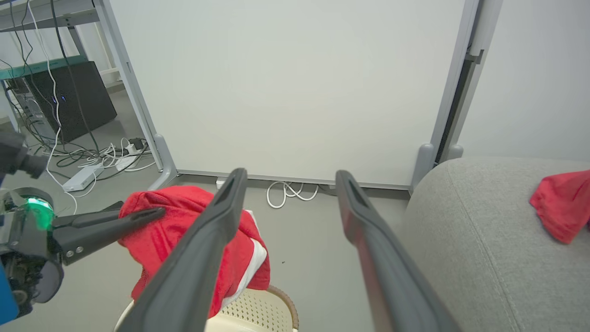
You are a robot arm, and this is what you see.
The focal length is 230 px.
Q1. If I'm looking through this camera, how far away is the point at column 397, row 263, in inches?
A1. 2.5

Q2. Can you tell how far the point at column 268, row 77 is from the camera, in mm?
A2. 661

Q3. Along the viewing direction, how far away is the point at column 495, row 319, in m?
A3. 0.203

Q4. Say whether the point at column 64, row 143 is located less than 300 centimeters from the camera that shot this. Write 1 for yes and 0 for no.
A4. 1

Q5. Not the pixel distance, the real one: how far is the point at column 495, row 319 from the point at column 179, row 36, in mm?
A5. 865

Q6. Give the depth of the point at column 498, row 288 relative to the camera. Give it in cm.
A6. 21.7

